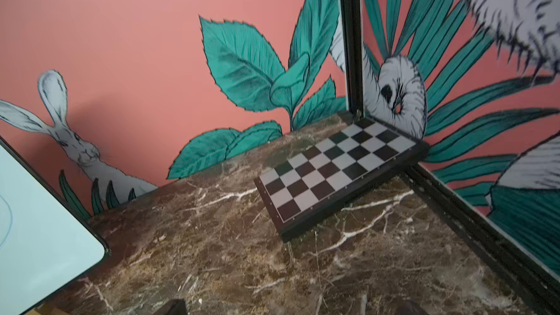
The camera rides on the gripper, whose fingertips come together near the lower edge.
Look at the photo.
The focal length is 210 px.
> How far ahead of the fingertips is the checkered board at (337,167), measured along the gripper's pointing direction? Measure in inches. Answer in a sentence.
Only counting the approach direction, the checkered board at (337,167) is forward of the fingertip plane by 11.4 inches.
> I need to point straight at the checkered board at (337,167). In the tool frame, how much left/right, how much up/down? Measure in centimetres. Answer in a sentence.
To line the gripper up with the checkered board at (337,167) in its own frame, it should move 8.2 centimetres to the right and 5.5 centimetres down.
